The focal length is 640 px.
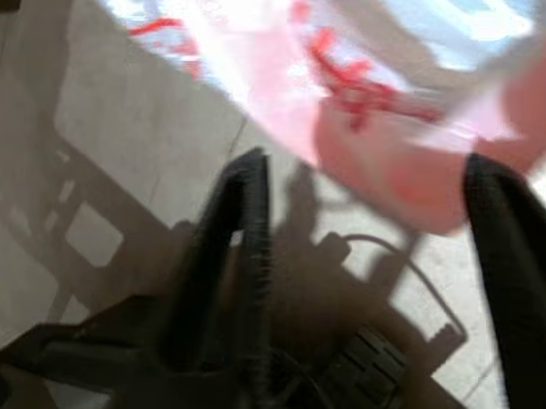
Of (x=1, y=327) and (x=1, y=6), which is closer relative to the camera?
(x=1, y=6)

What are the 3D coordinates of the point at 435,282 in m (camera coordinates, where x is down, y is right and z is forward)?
(0.067, 0.140, 0.546)

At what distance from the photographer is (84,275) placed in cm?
78.1

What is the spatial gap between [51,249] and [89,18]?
0.291 metres

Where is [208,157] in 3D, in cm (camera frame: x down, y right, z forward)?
(-4.6, -6.2, 63.0)

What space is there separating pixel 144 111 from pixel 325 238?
22.5 cm

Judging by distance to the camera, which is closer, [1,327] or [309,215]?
[309,215]

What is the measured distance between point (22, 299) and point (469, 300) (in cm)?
58.7

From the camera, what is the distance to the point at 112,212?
0.724 meters

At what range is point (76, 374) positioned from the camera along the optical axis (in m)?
0.452

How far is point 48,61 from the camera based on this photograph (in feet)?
2.292

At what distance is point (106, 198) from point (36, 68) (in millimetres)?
158

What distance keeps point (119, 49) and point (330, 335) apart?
34.9 centimetres

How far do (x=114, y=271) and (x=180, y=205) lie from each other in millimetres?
141

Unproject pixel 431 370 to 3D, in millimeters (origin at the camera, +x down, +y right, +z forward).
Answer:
(150, 143, 575)

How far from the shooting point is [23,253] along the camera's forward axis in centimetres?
82.6

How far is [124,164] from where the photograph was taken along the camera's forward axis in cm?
69.1

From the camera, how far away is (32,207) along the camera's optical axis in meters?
0.788

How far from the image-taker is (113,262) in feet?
2.449

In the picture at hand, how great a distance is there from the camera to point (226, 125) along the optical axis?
0.609 m
